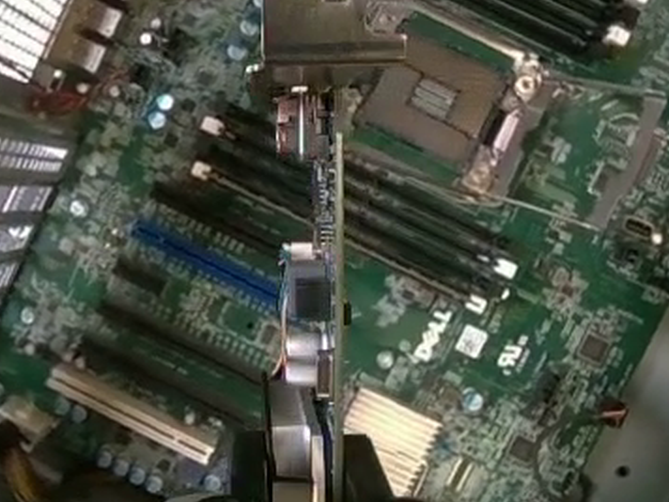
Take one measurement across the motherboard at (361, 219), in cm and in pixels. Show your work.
Physical size ~ 28.6 cm
Opposite edges: (93, 93), (643, 351)
Size in the image = sqrt((643 - 93)**2 + (351 - 93)**2) = 608 px
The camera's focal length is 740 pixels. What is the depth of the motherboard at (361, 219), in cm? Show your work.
Depth = focal length * physical size / size in the image = 740 * 28.6 / 608 = 34.8 cm
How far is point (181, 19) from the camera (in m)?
0.352
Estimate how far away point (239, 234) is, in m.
0.348
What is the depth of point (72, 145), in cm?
34.8
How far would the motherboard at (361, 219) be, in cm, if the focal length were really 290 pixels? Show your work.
Depth = focal length * physical size / size in the image = 290 * 28.6 / 608 = 13.6 cm
